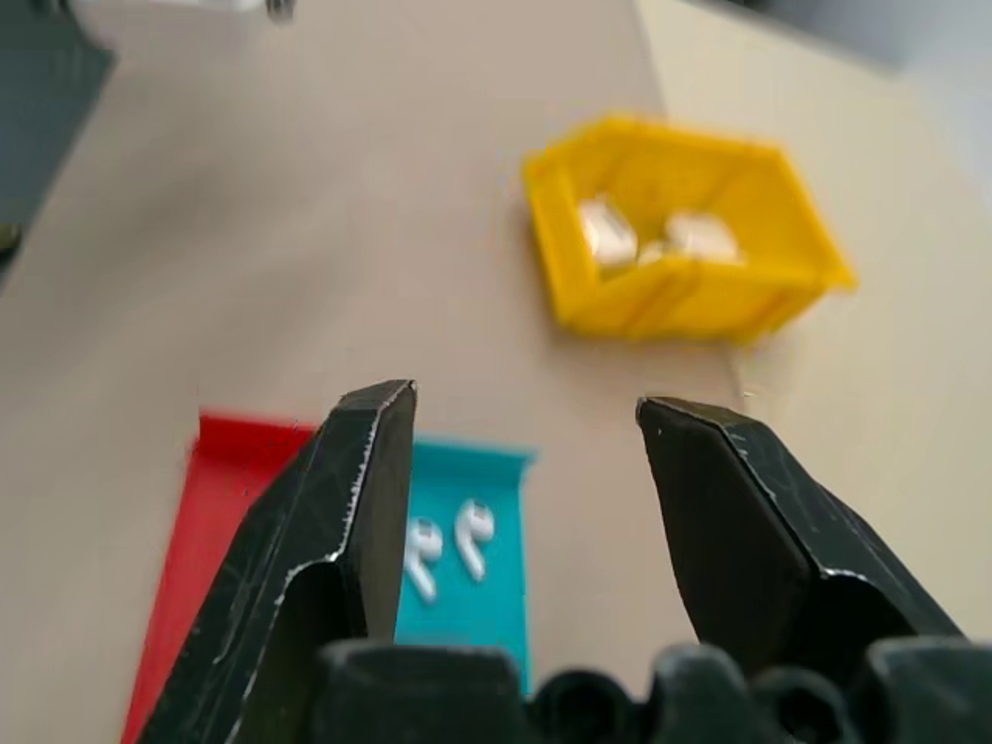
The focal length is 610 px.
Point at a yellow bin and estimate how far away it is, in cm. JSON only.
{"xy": [656, 171], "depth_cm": 38.3}
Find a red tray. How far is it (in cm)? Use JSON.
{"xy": [239, 456], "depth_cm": 25.0}
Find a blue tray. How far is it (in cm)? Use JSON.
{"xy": [484, 613], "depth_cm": 25.9}
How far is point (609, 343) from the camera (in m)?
0.376
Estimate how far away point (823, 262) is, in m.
0.366
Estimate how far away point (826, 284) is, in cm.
34.8
